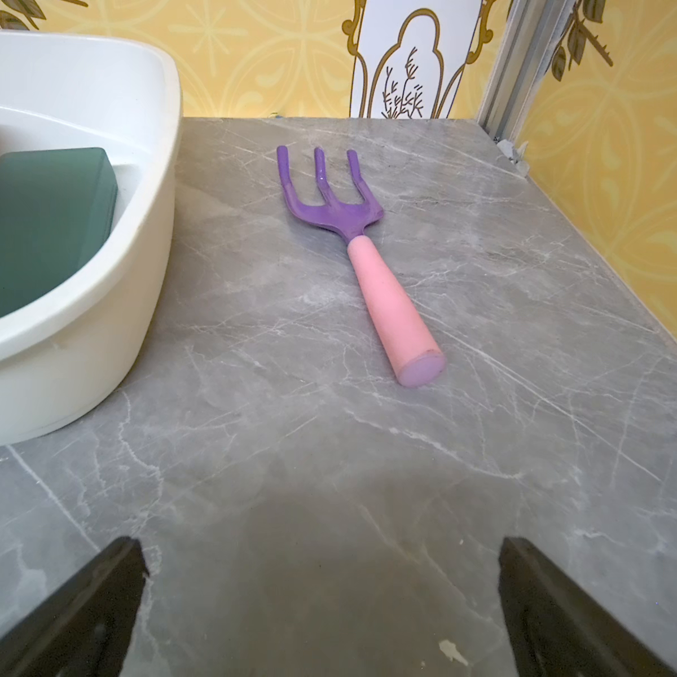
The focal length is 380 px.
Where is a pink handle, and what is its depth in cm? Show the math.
Position in the image: (413, 354)
Edge pixels: (372, 321), (410, 299)
Size in the image = sqrt((410 - 372)^2 + (321 - 299)^2) = 44 px
Actual size ≈ 2.4 cm
Distance = focal length * actual size / size in the image = 380 * 2.4 / 44 = 20.7 cm
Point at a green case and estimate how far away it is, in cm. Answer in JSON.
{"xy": [34, 229], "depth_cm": 21.7}
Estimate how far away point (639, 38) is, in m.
0.314
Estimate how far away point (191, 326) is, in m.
0.220
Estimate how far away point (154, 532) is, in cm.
15.5
